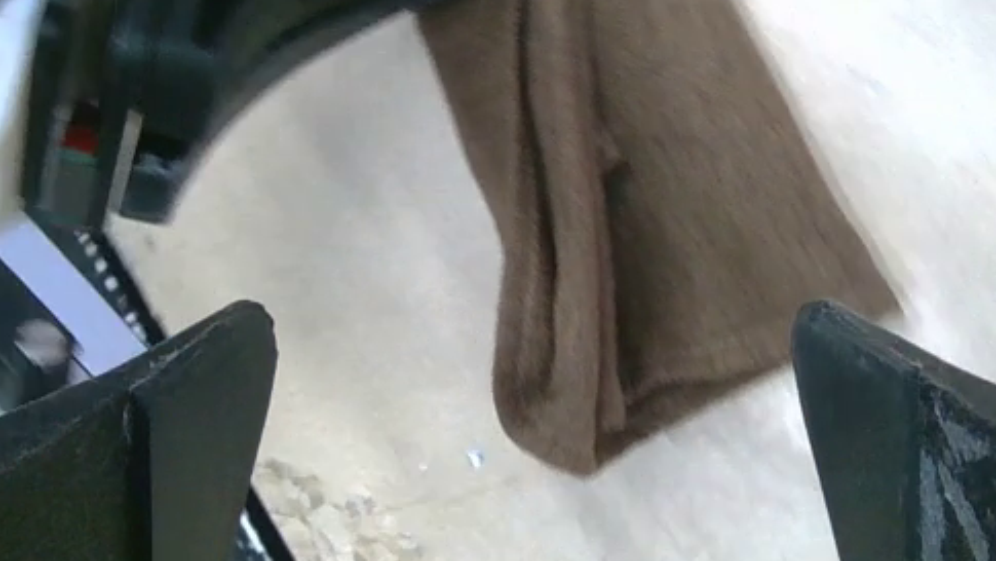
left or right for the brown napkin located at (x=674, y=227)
Right
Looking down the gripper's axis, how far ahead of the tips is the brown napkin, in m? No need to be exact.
0.06 m
